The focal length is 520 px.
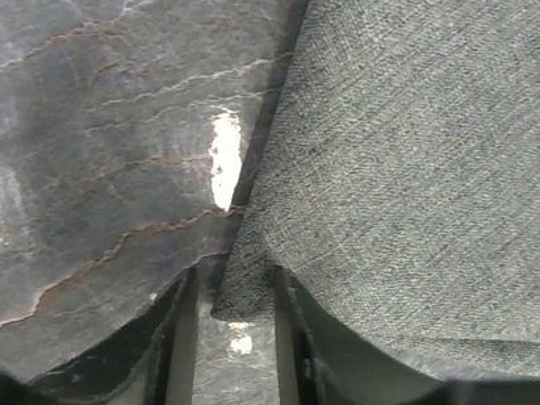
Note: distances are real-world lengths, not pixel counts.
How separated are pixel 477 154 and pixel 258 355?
0.315 feet

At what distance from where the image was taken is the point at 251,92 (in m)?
0.142

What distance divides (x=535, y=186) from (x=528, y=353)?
6.8 cm

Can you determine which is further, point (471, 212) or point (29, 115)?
point (471, 212)

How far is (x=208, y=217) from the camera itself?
147 mm

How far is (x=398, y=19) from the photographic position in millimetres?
146

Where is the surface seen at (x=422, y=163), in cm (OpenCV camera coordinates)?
(4.7, -1.2, 16.2)

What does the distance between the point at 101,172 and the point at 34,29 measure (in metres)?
0.038

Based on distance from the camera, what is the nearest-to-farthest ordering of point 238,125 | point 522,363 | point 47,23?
point 47,23 → point 238,125 → point 522,363

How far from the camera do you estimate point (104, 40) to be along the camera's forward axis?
0.125 meters

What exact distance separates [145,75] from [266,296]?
7.2 cm

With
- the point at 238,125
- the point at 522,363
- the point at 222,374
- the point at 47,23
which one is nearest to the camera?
the point at 47,23

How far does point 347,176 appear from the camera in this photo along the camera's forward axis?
0.152 m

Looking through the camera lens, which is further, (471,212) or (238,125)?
(471,212)

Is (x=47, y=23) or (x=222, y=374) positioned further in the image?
(x=222, y=374)

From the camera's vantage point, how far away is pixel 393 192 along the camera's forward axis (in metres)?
0.159

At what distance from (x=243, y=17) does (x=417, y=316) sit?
0.105 m

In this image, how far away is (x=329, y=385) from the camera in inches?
2.73

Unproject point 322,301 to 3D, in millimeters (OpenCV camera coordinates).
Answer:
(16, 30, 156)

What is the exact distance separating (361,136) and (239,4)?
0.050m

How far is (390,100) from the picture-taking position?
0.153 m

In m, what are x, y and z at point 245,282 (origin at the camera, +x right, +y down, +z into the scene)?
(-0.007, 0.023, 0.150)

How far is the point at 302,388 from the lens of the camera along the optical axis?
0.079m
